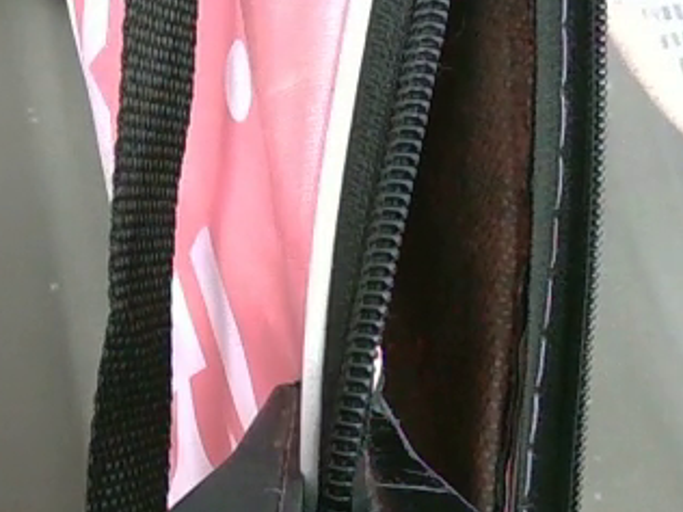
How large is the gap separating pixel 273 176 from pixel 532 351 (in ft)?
0.162

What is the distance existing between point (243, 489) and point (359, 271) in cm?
2.9

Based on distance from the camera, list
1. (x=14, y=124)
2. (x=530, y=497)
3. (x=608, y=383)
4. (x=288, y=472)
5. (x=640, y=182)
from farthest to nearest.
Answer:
(x=640, y=182) → (x=608, y=383) → (x=14, y=124) → (x=530, y=497) → (x=288, y=472)

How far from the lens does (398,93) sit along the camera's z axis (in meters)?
0.105

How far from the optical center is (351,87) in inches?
4.15

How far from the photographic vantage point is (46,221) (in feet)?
1.250

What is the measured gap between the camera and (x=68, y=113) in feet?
1.324

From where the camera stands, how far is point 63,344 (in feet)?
1.187

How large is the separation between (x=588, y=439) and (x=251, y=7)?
0.344 m

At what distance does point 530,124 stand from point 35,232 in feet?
0.988

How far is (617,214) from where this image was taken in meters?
0.484

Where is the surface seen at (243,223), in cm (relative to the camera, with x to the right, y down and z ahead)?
(-1.7, -0.6, 14.9)

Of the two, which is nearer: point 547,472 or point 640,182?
point 547,472

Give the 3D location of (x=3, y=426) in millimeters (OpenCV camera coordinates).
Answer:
(-140, 70, 342)

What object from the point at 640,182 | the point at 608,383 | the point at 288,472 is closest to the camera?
the point at 288,472

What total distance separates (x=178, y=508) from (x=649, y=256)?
0.436 meters

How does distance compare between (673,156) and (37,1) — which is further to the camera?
(673,156)

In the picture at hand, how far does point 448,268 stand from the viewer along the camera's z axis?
0.135 metres

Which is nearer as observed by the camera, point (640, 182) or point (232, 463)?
point (232, 463)

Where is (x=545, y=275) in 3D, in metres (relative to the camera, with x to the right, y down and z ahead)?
(0.030, 0.003, 0.125)

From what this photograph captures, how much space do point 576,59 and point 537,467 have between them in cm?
6.0

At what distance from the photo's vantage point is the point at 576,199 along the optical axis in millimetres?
125

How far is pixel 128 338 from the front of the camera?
13.1cm
